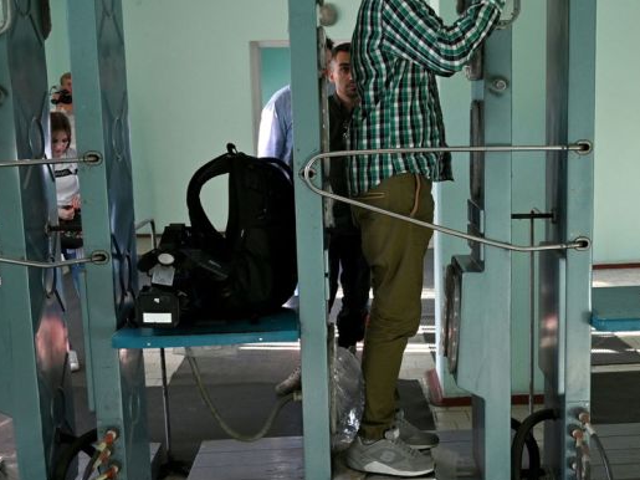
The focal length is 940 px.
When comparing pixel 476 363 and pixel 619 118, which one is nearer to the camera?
pixel 476 363

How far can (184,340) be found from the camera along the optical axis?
300 cm

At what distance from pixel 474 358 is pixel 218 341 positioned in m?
0.85

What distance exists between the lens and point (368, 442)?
3228 millimetres

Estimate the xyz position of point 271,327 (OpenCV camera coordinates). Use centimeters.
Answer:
(-15, 28, 304)

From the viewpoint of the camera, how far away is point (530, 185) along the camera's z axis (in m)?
4.62

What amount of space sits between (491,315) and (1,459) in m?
1.81

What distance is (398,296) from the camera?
3088mm

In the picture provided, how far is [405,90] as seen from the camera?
300 cm

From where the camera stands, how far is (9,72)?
3061mm

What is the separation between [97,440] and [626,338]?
13.1 feet

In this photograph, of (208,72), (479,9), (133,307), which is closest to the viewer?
(479,9)

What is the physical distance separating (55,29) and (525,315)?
7.69 m

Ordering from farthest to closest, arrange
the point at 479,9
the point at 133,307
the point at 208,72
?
the point at 208,72, the point at 133,307, the point at 479,9

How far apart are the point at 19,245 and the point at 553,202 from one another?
5.81 feet

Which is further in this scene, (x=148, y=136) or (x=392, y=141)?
(x=148, y=136)

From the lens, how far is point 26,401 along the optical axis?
3233 millimetres

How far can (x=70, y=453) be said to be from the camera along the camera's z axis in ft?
10.6

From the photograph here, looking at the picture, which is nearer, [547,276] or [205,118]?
[547,276]

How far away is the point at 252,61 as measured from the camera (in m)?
11.0

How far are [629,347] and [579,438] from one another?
3034 millimetres

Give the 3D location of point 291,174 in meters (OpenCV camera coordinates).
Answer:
(-0.09, -0.22, 3.23)

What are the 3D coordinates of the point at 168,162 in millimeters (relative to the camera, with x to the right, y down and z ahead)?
(-1760, -913, 11285)
